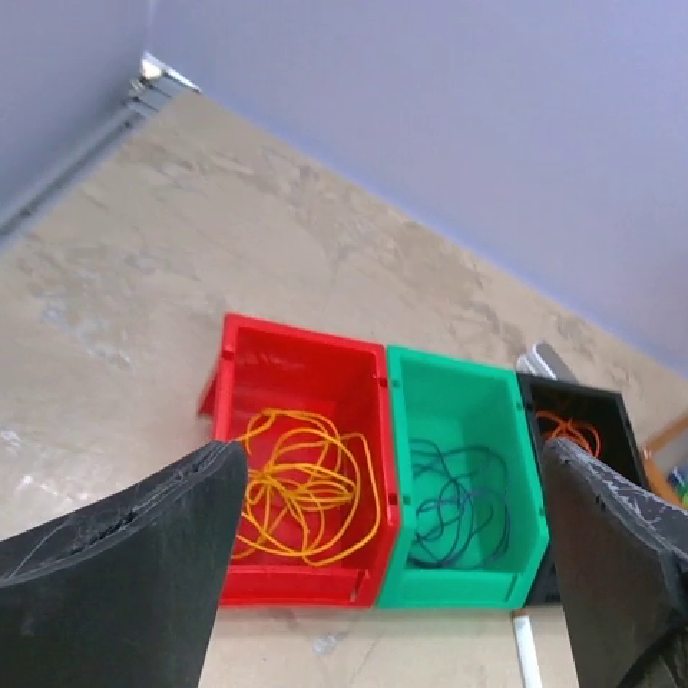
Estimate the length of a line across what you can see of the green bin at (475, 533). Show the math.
Actual size ~ 18.2 cm
Edges: (461, 606), (470, 363)
Size in pixels = sqrt((470 - 461)**2 + (606 - 363)**2) = 243 px
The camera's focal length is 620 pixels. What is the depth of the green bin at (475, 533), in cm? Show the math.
Distance = focal length * actual size / size in pixels = 620 * 18.2 / 243 = 46.4 cm
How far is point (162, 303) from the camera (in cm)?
49.0
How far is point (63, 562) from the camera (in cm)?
7.4
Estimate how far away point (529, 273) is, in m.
0.74
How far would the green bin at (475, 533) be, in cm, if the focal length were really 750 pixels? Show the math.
Distance = focal length * actual size / size in pixels = 750 * 18.2 / 243 = 56.2 cm
